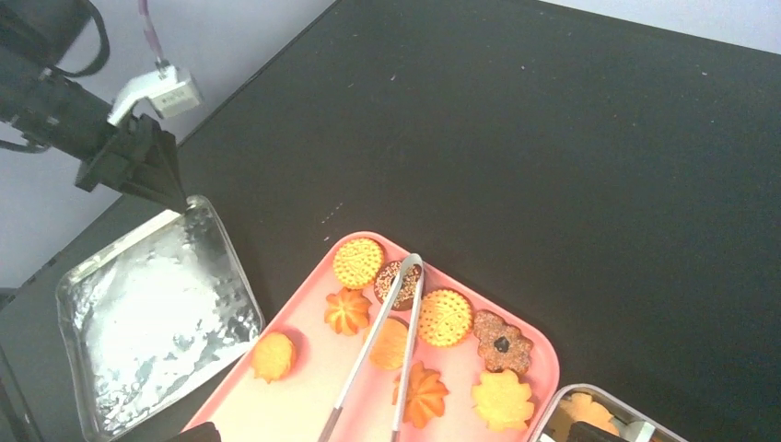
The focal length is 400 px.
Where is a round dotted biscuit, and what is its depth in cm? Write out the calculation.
Pixel: (359, 258)
Endpoints: (358, 238), (358, 288)
Span in pixels = 288 - 238 = 50 px
Real span ≈ 4.8 cm
Distance from the camera = focal length × real span / span in pixels = 400 × 4.8 / 50 = 38.4 cm
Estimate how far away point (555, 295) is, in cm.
32.6
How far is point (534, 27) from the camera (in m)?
0.491
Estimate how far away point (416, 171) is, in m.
0.422
